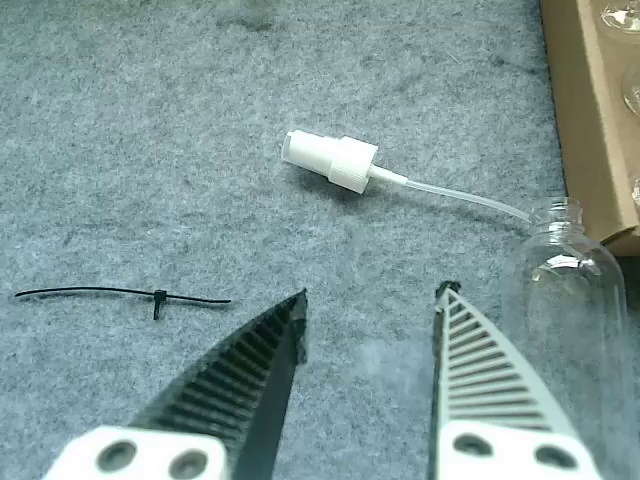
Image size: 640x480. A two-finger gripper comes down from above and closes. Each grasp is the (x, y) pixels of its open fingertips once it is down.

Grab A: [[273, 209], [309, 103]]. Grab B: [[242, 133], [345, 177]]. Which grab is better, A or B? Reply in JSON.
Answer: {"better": "A", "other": "finger_hits_object"}

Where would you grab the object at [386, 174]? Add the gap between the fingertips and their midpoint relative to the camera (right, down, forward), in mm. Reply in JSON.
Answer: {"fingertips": [[345, 228], [388, 127]], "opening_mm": 54, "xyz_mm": [23, -29, 211]}

